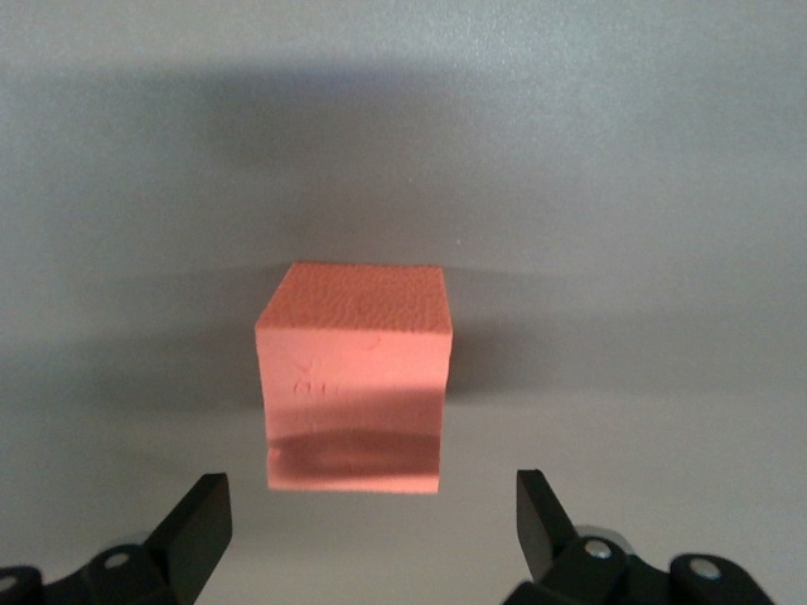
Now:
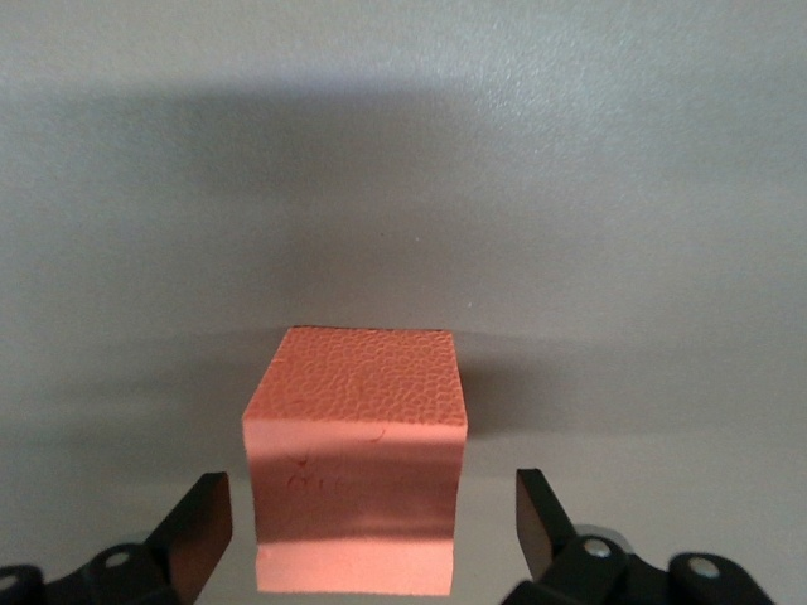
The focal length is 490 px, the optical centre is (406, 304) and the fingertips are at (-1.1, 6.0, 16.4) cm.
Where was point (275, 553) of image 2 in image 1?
[283, 452]
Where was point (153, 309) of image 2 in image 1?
[168, 246]
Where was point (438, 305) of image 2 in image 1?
[429, 242]
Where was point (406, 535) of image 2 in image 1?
[399, 438]
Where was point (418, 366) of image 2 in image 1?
[410, 291]
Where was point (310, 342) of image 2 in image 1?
[313, 273]
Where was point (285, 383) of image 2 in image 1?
[292, 303]
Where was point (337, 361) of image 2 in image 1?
[337, 287]
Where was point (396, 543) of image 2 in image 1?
[391, 446]
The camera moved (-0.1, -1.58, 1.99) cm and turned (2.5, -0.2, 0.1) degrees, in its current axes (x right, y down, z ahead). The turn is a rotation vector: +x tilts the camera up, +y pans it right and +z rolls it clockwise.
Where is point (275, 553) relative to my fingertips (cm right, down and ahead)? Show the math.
In image 1: (283, 452)
Lens distortion: small
With the camera's turn undone = (283, 452) rotated by (-2.5, 0.2, -0.1) degrees = (283, 476)
Shift in y = 476 − 553 = -77 px
Pixels from centre = 476 − 304 = 172 px
Depth = (focal length × move down − pixels from centre × move ahead) / shift = (490 × (-1.58) − 172 × 1.99) / (-77) = (-774.2 − 342.28) / (-77) = -1116.48 / (-77) = 14.5 cm
Right of the camera = (x − centre x) × depth / focal length = (275 − 406) × 14.5 / 490 = -3.9 cm
Down from the camera = (y − centre y) × depth / focal length = (553 − 304) × 14.5 / 490 = 7.4 cm
From the fingertips = (right, down, depth) − fingertips = (-3.9, 7.4, 14.5) − (-1.1, 6.0, 16.4) = (-2.8, 1.4, -1.9) cm
Between the fingers? maybe
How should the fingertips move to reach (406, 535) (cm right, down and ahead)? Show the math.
In image 1: (399, 438)
Lens distortion: small
With the camera's turn undone = (399, 438) rotated by (-2.5, 0.2, -0.1) degrees = (401, 461)
Shift in y = 461 − 535 = -74 px
Pixels from centre = 461 − 304 = 157 px
Depth = (focal length × move down − pixels from centre × move ahead) / shift = (490 × (-1.58) − 157 × 1.99) / (-74) = (-774.2 − 312.43) / (-74) = -1086.63 / (-74) = 14.7 cm
Right of the camera = (x − centre x) × depth / focal length = (406 − 406) × 14.7 / 490 = 0.0 cm
Down from the camera = (y − centre y) × depth / focal length = (535 − 304) × 14.7 / 490 = 6.9 cm
From the fingertips = (right, down, depth) − fingertips = (0.0, 6.9, 14.7) − (-1.1, 6.0, 16.4) = (1.1, 0.9, -1.7) cm
Between the fingers? yes
